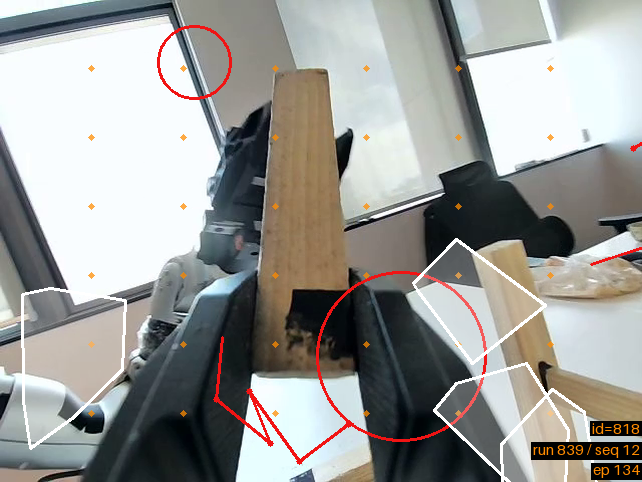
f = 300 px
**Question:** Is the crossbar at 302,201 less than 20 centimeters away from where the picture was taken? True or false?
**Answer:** true

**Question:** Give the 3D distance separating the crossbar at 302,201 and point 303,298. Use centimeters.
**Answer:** 3.9 centimeters

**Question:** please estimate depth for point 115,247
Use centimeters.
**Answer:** 144.2 centimeters

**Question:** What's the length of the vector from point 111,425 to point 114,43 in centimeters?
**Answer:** 192.3 centimeters

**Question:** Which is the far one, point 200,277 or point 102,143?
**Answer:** point 102,143

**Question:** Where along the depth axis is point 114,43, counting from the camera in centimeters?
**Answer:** 141.2 centimeters

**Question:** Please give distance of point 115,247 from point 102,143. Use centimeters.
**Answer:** 48.4 centimeters

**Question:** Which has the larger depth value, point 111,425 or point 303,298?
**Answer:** point 303,298

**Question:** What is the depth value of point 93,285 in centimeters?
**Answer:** 143.4 centimeters

